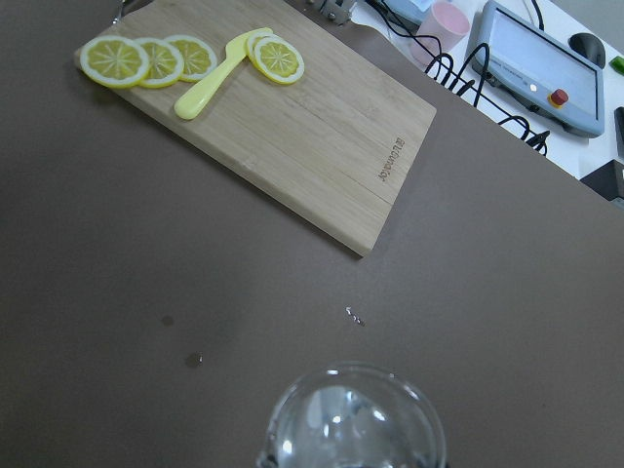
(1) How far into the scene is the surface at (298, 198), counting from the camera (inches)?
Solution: The camera sees the surface at (298, 198) at a depth of 17.0 inches.
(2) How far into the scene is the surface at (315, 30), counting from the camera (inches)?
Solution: The camera sees the surface at (315, 30) at a depth of 21.2 inches.
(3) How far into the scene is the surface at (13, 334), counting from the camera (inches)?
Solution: The camera sees the surface at (13, 334) at a depth of 12.0 inches.
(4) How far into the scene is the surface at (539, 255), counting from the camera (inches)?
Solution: The camera sees the surface at (539, 255) at a depth of 22.8 inches.
